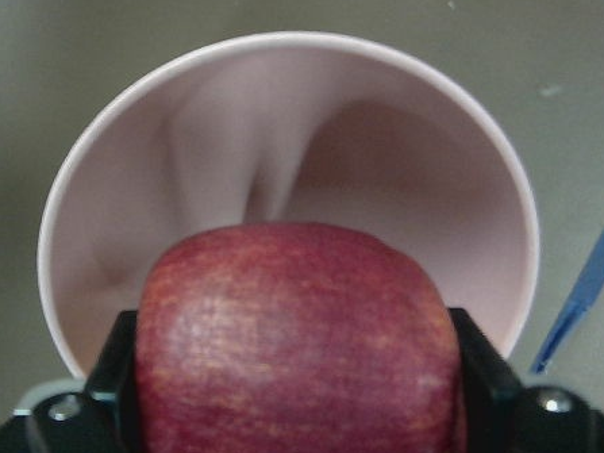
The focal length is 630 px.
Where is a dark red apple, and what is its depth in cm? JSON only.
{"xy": [293, 367], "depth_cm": 11.9}
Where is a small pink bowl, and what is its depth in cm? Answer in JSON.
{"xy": [207, 137], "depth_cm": 19.4}
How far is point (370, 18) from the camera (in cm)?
18.6
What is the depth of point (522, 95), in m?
0.194
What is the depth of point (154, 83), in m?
0.183
